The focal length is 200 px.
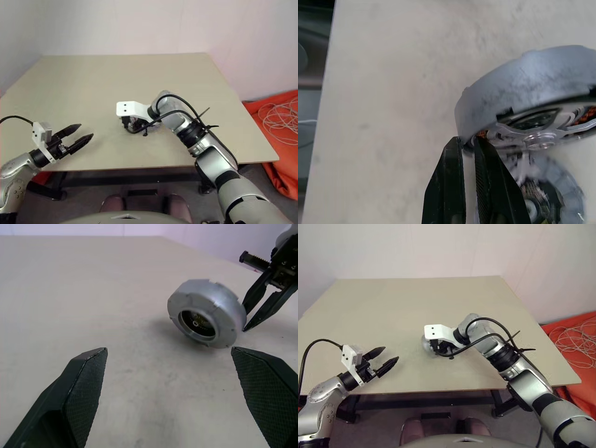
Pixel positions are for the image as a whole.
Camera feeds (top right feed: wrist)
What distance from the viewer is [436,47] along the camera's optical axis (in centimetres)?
20.9

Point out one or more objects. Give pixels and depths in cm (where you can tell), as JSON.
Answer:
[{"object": "spoked rotor", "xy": [537, 137], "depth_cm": 11.7}, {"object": "lid", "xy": [547, 204]}]

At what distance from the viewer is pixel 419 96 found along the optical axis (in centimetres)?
19.7

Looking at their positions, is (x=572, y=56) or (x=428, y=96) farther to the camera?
(x=428, y=96)

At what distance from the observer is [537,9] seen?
23.6cm

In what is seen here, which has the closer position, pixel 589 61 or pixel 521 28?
pixel 589 61

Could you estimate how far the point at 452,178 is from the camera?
71mm

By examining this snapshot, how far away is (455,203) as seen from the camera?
0.06 meters

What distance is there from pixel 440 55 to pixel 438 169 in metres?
0.16

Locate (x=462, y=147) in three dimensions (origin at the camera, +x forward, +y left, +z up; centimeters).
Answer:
(9.6, -0.8, -1.7)

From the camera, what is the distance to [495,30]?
0.22 meters

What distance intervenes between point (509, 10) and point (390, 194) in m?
0.24

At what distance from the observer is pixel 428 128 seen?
0.629ft

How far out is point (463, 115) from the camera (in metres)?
0.09

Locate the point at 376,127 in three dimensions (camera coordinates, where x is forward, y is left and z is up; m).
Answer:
(0.186, 0.067, -0.014)

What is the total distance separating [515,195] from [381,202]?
0.14 m

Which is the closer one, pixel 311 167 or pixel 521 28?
pixel 311 167

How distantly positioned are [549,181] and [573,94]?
0.382ft
